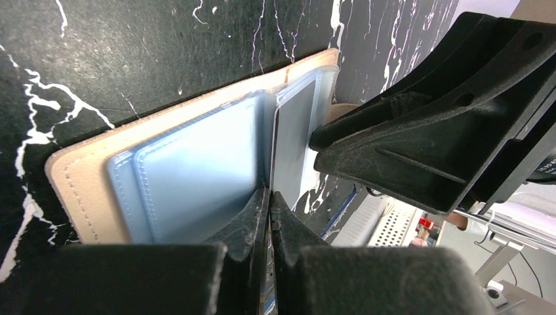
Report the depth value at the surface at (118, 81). 77 mm
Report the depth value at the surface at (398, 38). 291 mm
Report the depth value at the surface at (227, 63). 108 mm
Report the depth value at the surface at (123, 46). 74 mm
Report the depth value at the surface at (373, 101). 181 mm
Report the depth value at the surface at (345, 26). 179 mm
